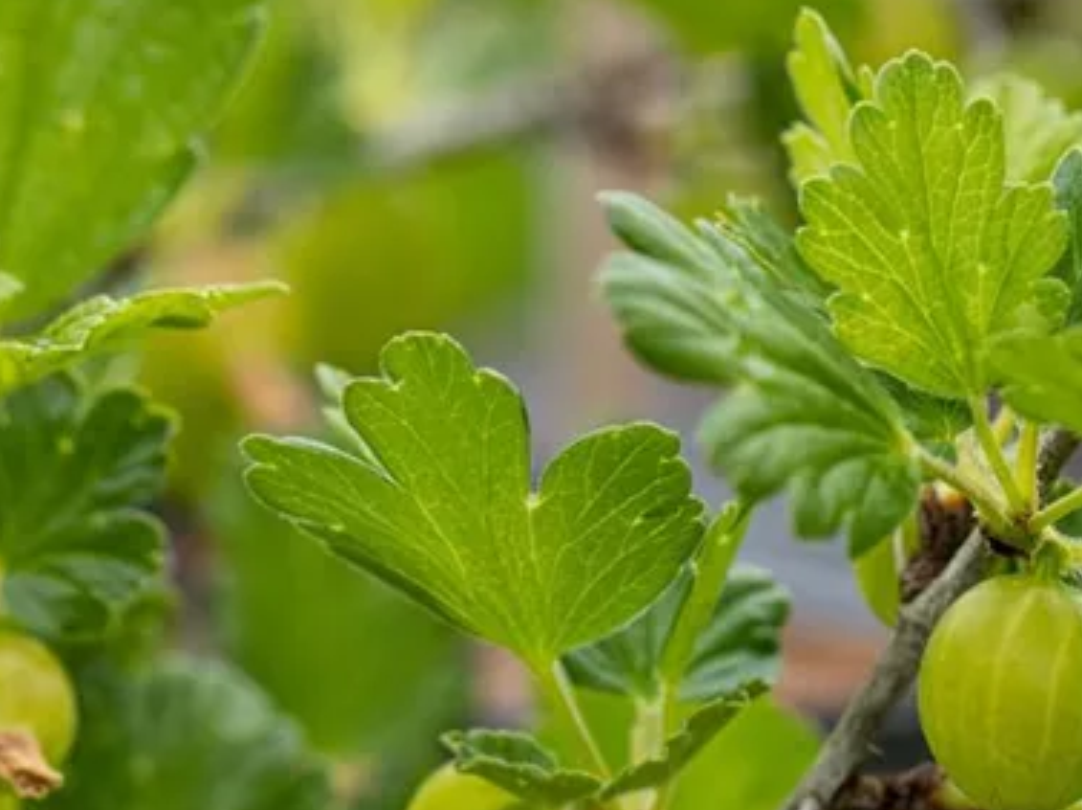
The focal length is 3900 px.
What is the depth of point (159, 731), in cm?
30.4
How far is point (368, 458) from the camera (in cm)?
24.9
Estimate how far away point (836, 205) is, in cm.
23.7
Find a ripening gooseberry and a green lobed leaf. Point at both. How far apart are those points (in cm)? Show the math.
Ripening gooseberry: pixel (1026, 719), depth ~ 23.5 cm
Green lobed leaf: pixel (486, 506), depth ~ 24.8 cm
Difference in the image plane ~ 3.7 cm
Depth difference = 24.8 - 23.5 = 1.3 cm
Distance = sqrt(difference in the image plane**2 + depth difference**2) = sqrt(3.7**2 + 1.3**2) = 3.9 cm
